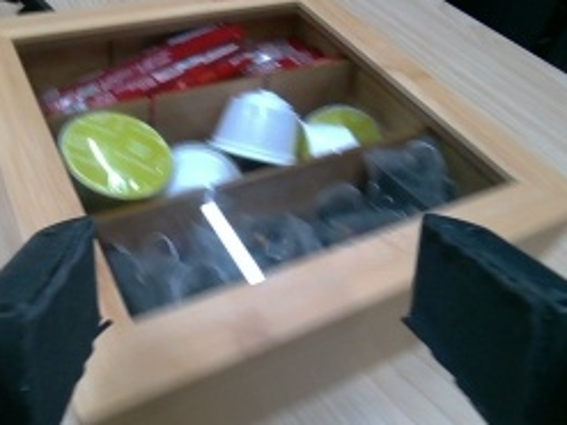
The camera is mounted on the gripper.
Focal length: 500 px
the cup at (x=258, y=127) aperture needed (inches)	1.7
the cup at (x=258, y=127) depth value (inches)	10.2
